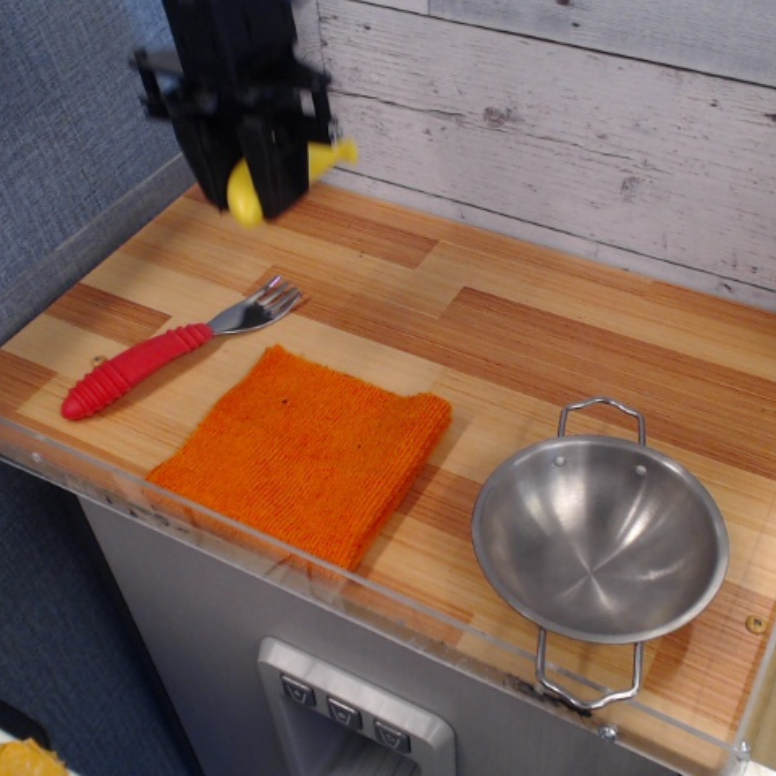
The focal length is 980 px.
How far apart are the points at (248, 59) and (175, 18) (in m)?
0.032
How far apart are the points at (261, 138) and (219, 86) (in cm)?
2.6
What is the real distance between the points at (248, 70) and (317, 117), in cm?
3.5
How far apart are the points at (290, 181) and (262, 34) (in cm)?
6.3
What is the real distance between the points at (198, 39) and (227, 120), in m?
0.040
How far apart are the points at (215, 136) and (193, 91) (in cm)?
2.2
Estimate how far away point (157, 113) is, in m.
0.445
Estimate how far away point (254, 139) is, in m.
0.413
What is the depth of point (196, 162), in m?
0.441
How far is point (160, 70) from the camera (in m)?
0.420
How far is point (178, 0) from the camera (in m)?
0.386
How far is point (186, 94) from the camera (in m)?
0.427
